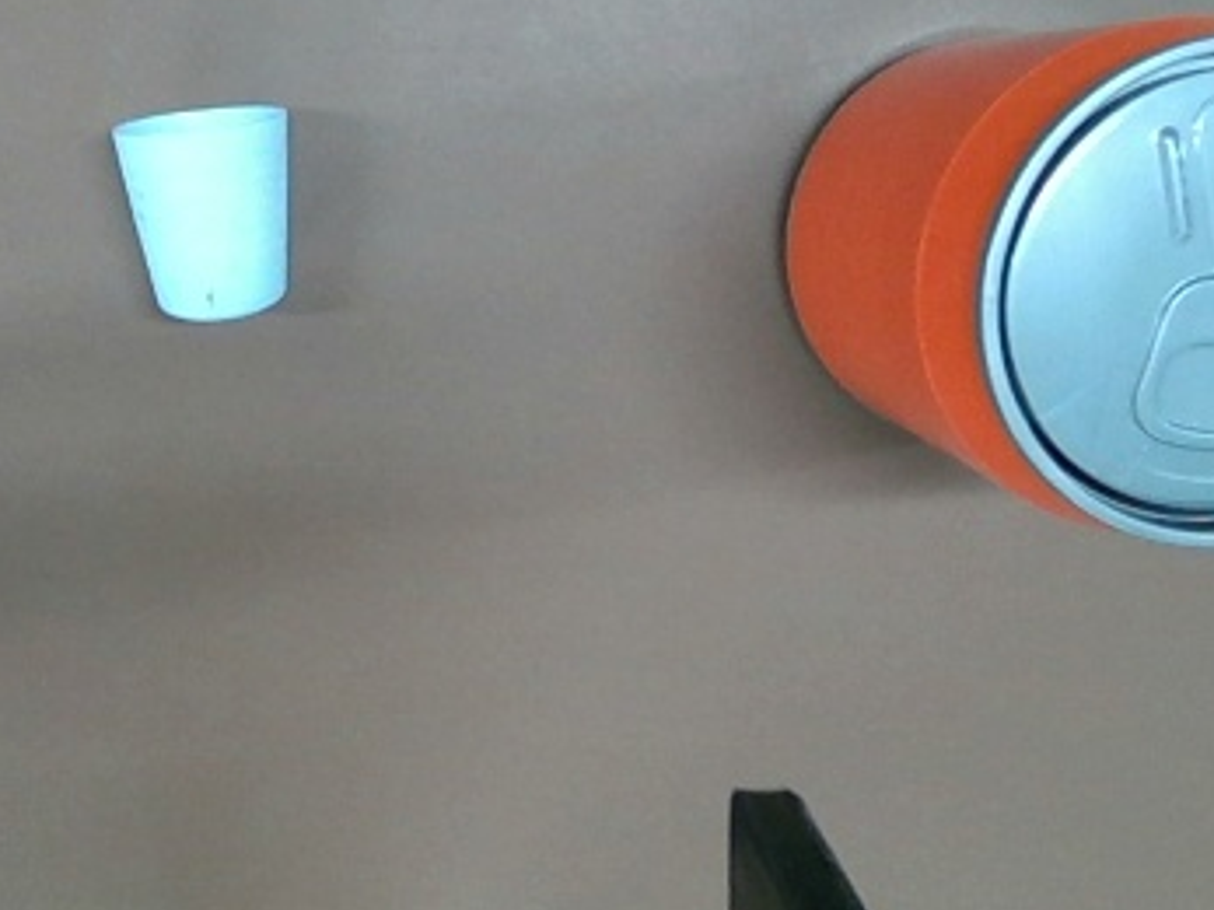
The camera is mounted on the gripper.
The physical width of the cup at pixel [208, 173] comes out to 64 mm.
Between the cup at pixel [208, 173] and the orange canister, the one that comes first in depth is the orange canister.
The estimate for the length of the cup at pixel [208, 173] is 93 mm.
